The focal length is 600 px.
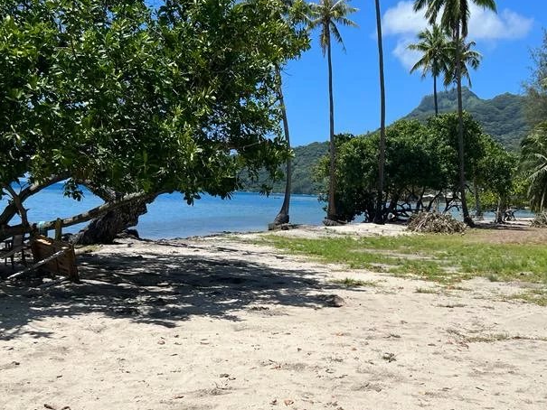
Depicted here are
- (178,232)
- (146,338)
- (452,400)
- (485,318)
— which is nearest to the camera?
(452,400)

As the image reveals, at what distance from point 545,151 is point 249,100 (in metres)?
38.7

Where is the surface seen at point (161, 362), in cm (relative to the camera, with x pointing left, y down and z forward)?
(122, 173, 659)

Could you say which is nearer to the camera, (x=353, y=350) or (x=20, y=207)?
(x=353, y=350)

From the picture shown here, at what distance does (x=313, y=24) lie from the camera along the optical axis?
131 feet

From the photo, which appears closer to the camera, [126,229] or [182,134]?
[182,134]

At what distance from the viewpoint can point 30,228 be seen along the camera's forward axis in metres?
12.6

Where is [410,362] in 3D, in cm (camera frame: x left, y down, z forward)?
(-156, 181, 668)

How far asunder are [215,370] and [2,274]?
25.7ft

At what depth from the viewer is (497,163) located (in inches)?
1828

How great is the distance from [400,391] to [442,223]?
2853 centimetres

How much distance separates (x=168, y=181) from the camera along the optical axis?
10.8 m

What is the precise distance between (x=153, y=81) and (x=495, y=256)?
13747 millimetres

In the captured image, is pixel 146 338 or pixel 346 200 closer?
pixel 146 338

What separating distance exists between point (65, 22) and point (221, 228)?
1515 inches

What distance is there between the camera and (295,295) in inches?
452

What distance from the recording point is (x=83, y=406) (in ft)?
16.9

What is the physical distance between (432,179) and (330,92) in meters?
9.21

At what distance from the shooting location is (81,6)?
10.9m

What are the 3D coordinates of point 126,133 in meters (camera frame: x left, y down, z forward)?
(2.49, -1.20, 10.58)

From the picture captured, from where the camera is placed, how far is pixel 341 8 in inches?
1607

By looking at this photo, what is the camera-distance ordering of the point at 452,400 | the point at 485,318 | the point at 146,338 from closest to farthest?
the point at 452,400
the point at 146,338
the point at 485,318

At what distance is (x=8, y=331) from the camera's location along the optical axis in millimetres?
7716
